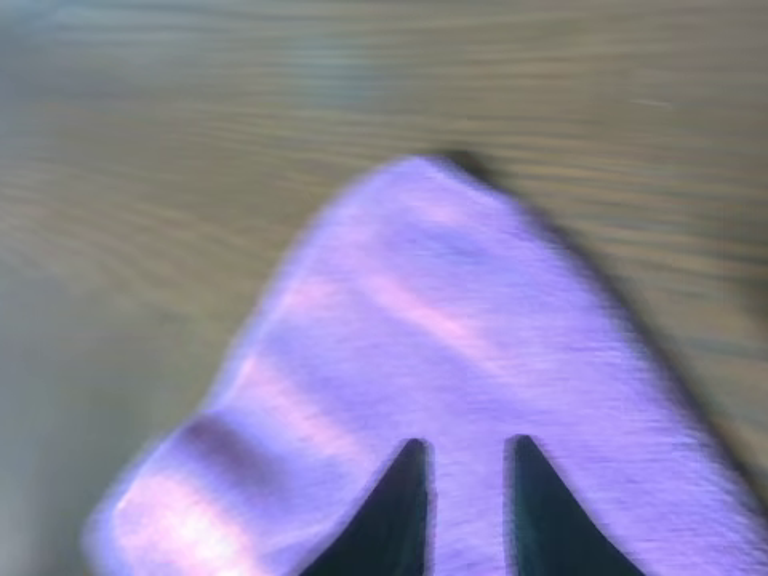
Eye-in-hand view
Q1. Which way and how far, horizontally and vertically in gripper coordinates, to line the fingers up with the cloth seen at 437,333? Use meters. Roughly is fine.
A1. You'd move 0.01 meters left and 0.04 meters down.

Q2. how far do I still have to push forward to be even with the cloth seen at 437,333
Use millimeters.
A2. 123 millimeters.

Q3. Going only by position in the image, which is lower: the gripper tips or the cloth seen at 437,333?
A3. In the image, the gripper tips appear lower than the cloth seen at 437,333.

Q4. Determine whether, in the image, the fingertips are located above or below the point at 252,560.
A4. In the image, the fingertips are above the point at 252,560.

